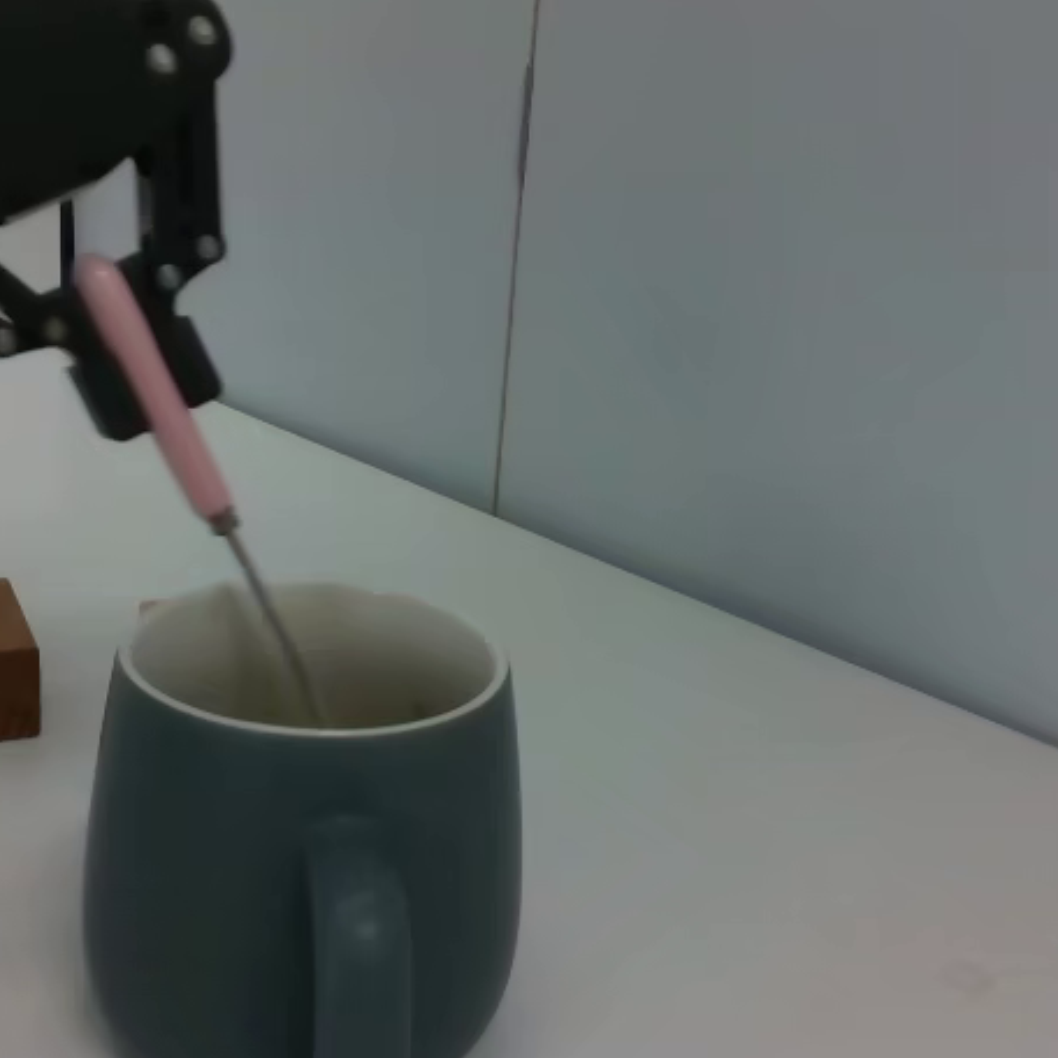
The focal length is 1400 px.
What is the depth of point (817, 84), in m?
0.500
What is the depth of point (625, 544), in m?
0.612
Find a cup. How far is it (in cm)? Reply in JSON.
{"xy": [270, 878], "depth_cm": 24.6}
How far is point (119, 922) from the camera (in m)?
0.267
